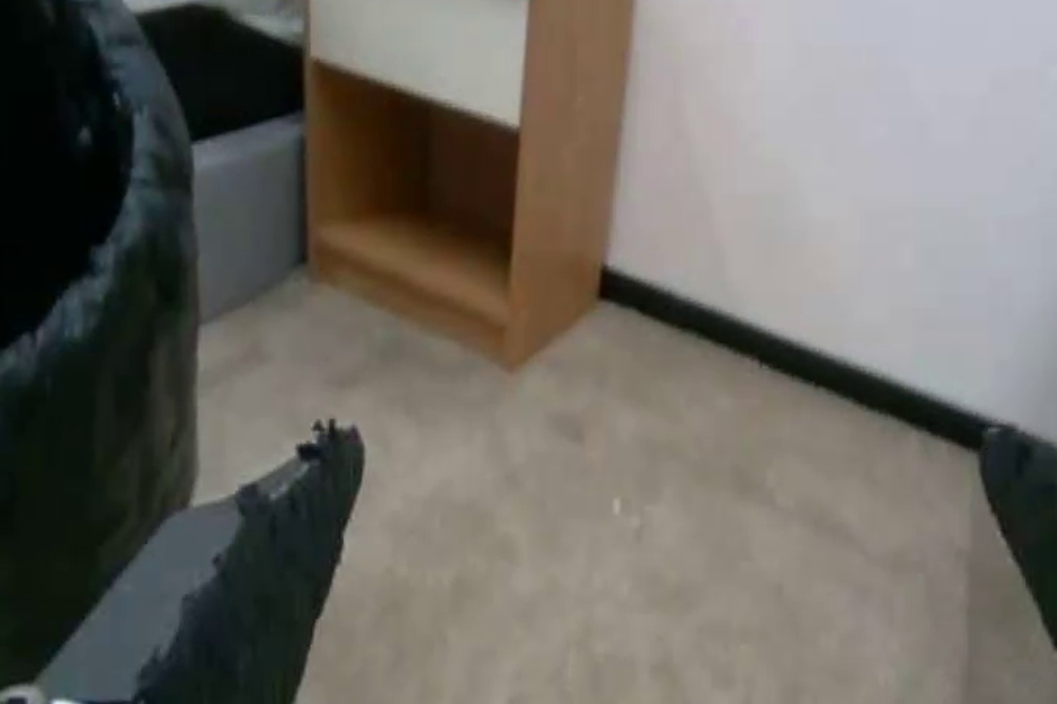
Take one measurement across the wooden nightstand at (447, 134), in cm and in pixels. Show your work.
True size: about 49.6 cm
Endpoints: (308, 120), (617, 152)
Size in the image = sqrt((617 - 308)^2 + (152 - 120)^2) = 311 px
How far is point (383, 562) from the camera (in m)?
0.820
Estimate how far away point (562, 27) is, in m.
1.078
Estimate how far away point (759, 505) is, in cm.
101.9
